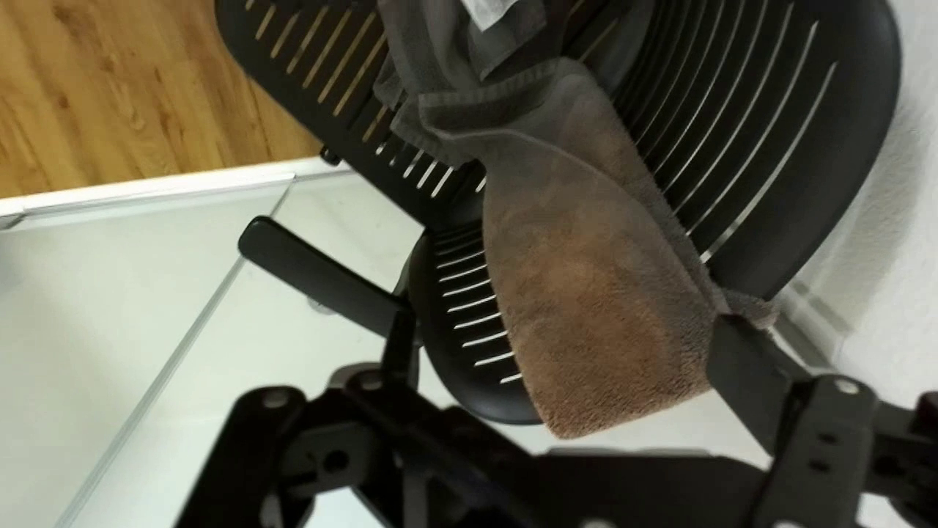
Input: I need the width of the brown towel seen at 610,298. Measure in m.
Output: About 0.188 meters
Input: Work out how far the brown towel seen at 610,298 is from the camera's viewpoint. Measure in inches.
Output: About 18.7 inches
